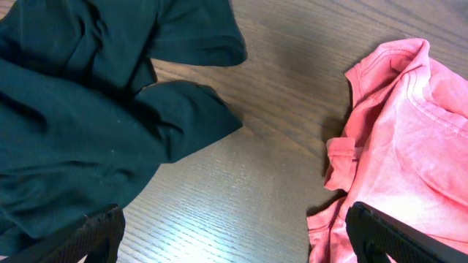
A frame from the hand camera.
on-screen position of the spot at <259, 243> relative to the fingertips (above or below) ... Below
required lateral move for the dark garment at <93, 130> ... Left
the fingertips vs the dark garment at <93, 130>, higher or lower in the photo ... Lower
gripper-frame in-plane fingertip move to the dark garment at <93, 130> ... 0.15 m left / 0.03 m down
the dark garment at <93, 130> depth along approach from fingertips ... 0.15 m
